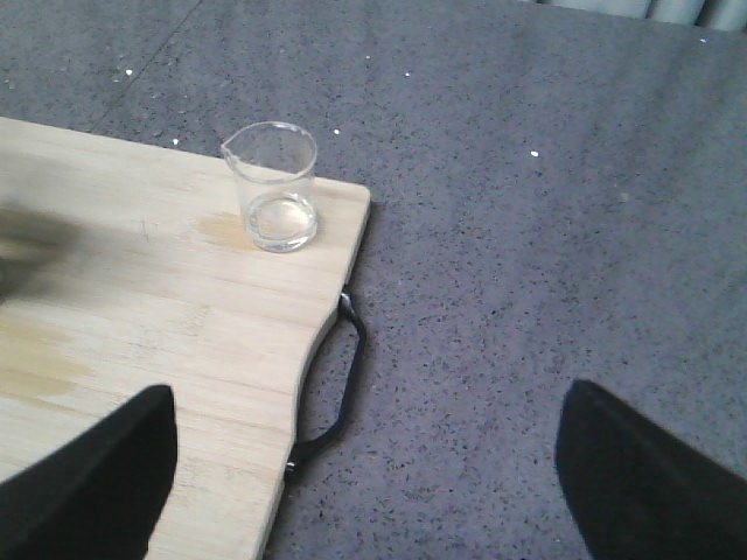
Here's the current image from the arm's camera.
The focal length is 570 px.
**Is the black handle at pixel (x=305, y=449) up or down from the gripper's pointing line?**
Down.

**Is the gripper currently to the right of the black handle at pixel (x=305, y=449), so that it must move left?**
Yep.

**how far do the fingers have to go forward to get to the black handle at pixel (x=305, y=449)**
Around 0.123 m.

